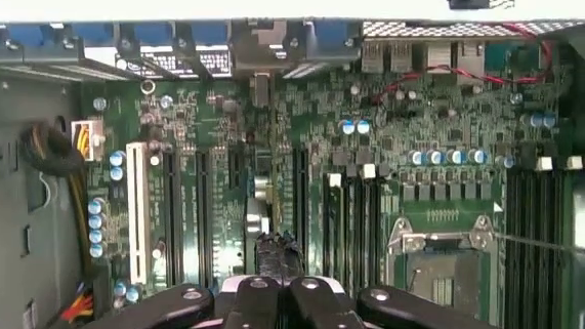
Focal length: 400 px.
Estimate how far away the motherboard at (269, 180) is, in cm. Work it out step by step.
Actual size ~ 30.9 cm
Edge pixels: (88, 176), (562, 188)
Size in pixels = sqrt((562 - 88)**2 + (188 - 176)**2) = 474 px
Depth = focal length * actual size / size in pixels = 400 * 30.9 / 474 = 26.1 cm
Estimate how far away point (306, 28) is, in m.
0.145
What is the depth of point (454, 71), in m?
0.233
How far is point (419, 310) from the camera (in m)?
0.094
